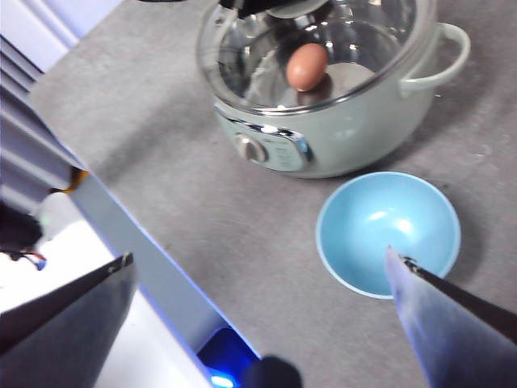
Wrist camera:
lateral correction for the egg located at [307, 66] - Right.
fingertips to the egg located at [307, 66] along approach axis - 12 inches.
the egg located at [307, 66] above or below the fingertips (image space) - Above.
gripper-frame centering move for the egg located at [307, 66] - 2 inches right, 2 inches up.
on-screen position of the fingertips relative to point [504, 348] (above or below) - Above.
